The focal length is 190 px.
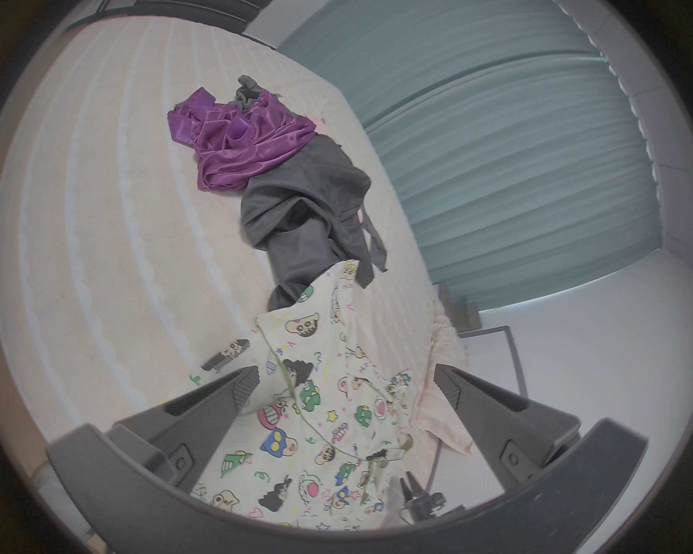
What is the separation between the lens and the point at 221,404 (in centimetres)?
5.9

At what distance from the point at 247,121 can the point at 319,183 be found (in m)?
0.152

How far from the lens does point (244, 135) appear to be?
209 mm

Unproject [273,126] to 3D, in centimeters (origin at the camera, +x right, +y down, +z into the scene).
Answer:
(-10.9, -22.9, 22.5)

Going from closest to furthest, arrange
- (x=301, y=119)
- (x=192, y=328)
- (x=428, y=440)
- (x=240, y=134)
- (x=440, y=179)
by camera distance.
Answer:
1. (x=192, y=328)
2. (x=240, y=134)
3. (x=301, y=119)
4. (x=428, y=440)
5. (x=440, y=179)

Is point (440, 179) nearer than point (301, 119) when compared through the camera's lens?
No

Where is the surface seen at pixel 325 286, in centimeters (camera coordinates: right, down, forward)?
(-3.2, 1.3, 28.9)

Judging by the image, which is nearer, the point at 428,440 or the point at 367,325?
the point at 367,325

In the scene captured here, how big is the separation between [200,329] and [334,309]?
19.3 centimetres

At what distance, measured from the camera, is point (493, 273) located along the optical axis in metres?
1.273

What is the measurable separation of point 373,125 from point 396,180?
0.471m

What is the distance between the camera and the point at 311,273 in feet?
0.899

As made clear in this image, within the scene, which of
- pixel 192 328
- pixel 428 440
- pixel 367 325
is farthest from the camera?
pixel 428 440

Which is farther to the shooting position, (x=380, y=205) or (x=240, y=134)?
(x=380, y=205)

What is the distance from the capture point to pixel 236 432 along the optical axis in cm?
16.2

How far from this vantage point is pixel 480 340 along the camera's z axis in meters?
1.091

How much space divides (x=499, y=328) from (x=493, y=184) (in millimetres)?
1020

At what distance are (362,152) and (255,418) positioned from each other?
1025 millimetres

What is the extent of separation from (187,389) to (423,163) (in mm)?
1576

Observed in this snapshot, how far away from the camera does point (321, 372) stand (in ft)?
0.878

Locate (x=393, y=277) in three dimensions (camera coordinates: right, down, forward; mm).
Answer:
(171, 1, 657)

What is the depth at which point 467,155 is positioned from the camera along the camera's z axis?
1.001 meters

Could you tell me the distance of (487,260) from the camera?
1.236 meters
